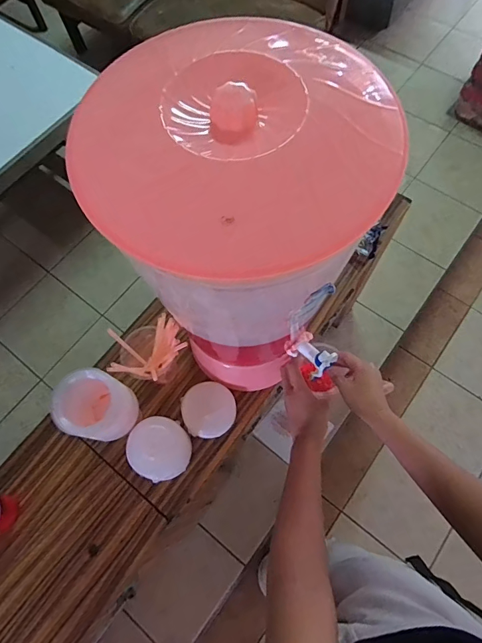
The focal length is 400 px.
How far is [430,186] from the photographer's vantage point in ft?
5.029

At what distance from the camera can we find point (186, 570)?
1128mm

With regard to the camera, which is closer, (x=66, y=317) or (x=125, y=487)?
(x=125, y=487)

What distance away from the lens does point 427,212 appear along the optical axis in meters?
1.506

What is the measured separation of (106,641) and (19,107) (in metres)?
1.654

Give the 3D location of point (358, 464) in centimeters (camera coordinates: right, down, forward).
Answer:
(39.0, 47.4, 132.4)

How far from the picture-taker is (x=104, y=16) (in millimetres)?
1459

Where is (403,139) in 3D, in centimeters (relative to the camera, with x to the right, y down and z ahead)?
(12.6, -14.1, 30.9)

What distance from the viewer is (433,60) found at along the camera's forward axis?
1.729 m

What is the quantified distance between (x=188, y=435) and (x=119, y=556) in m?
0.223

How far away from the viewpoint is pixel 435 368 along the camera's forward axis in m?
1.421

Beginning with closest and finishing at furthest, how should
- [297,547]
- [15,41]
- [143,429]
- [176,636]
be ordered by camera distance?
1. [297,547]
2. [143,429]
3. [176,636]
4. [15,41]

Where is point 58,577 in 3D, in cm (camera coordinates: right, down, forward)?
(-30.3, 42.5, 66.4)

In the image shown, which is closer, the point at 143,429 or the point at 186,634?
the point at 143,429

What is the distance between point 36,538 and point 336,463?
954 millimetres

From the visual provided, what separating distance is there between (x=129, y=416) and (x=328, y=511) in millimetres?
954

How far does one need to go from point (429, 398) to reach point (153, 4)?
5.434 ft

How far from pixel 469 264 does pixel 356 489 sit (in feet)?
3.089

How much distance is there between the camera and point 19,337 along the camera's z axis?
1397 mm

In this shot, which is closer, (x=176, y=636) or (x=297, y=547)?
(x=297, y=547)

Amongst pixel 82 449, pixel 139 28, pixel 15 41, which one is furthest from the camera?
pixel 139 28

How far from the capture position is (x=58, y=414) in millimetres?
534

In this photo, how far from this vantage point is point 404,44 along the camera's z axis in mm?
1735
